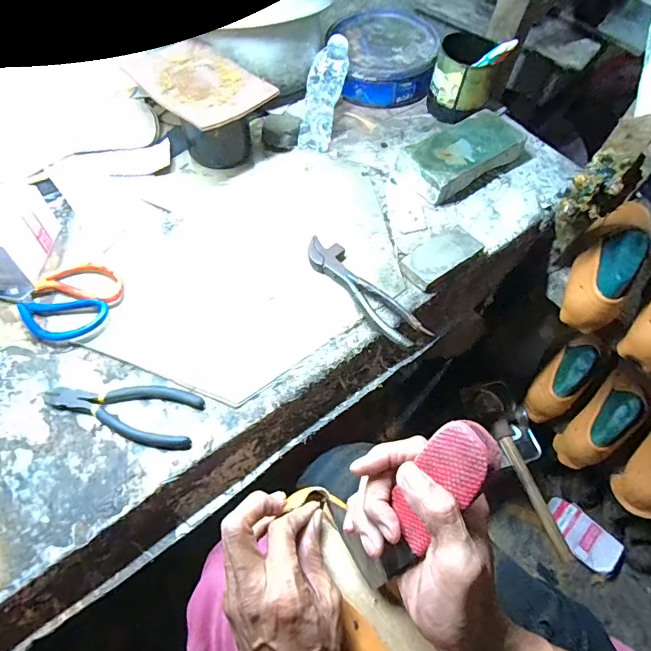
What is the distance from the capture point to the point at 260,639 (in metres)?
0.304

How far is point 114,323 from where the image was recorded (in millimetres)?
481

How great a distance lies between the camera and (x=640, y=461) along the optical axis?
2.354 ft

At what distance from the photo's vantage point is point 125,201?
57.4 centimetres

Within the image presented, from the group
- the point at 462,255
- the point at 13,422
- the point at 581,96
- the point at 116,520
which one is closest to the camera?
the point at 116,520

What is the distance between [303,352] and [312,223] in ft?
0.648

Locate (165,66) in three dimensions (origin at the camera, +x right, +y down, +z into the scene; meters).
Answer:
(-0.214, -0.346, 0.572)

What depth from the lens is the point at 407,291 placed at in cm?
51.8

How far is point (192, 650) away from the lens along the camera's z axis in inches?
15.68

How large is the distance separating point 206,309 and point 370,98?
0.462 m

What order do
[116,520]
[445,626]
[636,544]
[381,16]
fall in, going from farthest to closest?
[636,544] → [381,16] → [116,520] → [445,626]

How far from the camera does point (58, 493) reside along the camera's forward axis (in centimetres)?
38.4

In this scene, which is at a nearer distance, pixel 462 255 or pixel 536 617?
pixel 536 617

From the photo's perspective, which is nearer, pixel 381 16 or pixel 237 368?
pixel 237 368

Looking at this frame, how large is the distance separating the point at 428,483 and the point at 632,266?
1.552ft

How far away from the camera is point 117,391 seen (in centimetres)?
43.1

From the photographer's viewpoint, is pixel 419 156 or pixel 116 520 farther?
pixel 419 156

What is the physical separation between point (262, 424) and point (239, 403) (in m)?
0.032

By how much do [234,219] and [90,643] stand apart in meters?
0.801

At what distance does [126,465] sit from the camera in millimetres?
400

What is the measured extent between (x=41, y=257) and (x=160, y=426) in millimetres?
275

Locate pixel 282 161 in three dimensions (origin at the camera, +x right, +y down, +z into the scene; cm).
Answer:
(-6.5, -24.5, 63.7)

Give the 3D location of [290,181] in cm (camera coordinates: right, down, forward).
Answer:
(-5.0, -20.7, 61.5)
